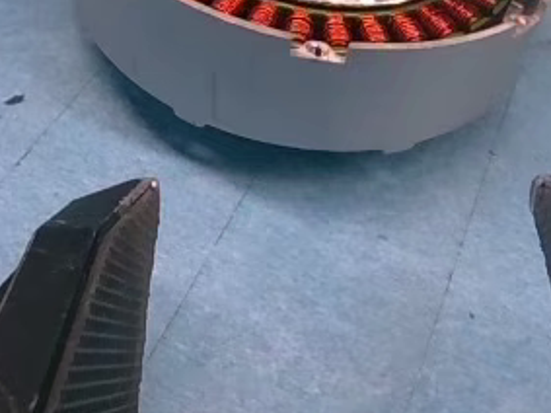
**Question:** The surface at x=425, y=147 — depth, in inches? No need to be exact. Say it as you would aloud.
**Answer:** Six inches

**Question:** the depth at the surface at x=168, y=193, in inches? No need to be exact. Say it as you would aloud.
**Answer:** Five inches

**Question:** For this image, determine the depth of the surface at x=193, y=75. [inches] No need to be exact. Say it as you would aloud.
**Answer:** Five inches

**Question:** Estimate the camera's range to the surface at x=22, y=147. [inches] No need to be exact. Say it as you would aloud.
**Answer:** Five inches

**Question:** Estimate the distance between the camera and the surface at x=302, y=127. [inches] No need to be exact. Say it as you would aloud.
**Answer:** Five inches

